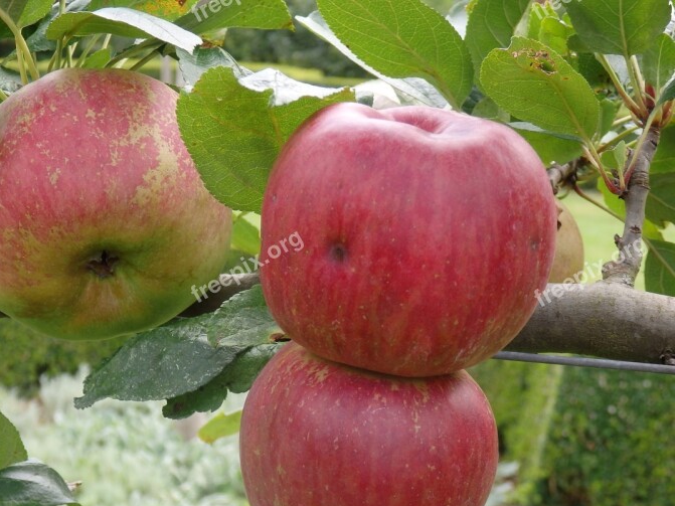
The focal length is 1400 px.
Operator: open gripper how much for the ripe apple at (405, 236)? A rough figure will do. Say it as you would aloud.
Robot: Eight centimetres.
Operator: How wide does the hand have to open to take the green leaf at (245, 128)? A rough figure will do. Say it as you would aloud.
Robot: Four centimetres.
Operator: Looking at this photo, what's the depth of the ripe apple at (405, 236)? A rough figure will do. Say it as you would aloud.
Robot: Thirty-nine centimetres.
